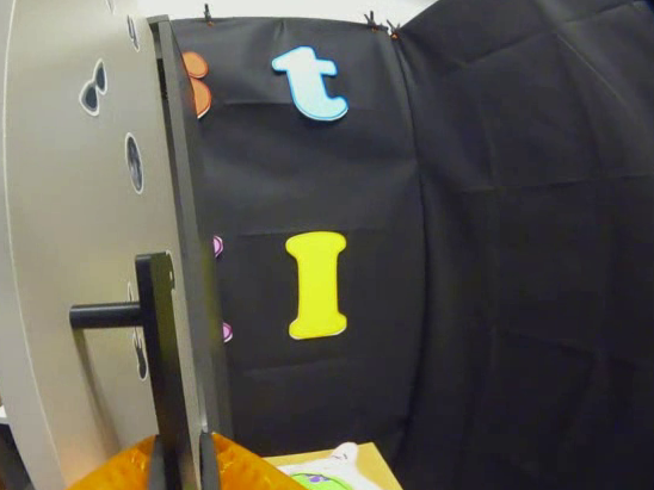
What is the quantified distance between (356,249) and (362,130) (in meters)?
0.359

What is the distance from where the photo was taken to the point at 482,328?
0.887 m

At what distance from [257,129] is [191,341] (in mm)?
685

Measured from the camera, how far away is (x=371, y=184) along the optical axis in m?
1.004

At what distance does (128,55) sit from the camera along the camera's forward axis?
0.234 m

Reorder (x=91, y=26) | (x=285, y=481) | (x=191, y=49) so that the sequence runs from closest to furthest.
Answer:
(x=285, y=481), (x=91, y=26), (x=191, y=49)

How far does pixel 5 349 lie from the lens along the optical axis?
6.9cm

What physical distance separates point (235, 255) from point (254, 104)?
1.440ft

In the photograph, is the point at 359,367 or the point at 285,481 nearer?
the point at 285,481

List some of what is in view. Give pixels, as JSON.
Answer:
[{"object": "cabinet door", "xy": [55, 218]}]

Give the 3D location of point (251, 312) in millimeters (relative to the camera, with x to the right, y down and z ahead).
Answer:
(-178, 185, 893)

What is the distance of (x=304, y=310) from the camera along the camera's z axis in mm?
941

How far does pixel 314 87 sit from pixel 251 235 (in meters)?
0.489

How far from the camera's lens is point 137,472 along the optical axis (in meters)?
0.090

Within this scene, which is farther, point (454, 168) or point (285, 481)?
point (454, 168)

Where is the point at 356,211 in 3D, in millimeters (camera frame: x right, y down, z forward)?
(78, -95, 987)

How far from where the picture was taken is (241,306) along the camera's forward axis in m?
0.884

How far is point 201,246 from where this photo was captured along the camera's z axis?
1.330 ft
